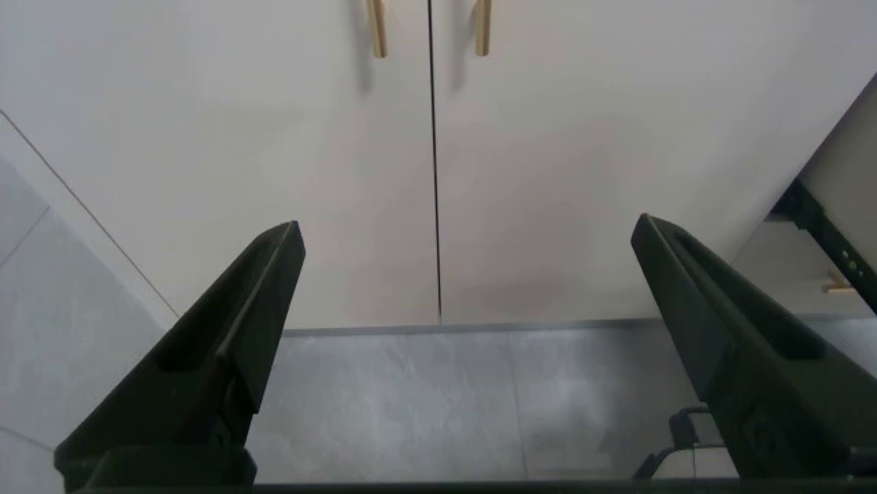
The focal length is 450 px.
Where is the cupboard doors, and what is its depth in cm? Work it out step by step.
Location: (550, 163)
Endpoints: (437, 161), (803, 161)
Size in pixels = 803 - 437 = 366 px
Actual size ≈ 39.0 cm
Distance from the camera = focal length × actual size / size in pixels = 450 × 39.0 / 366 = 48.0 cm
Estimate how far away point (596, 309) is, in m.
0.658
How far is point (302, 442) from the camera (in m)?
0.652
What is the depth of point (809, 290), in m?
0.646
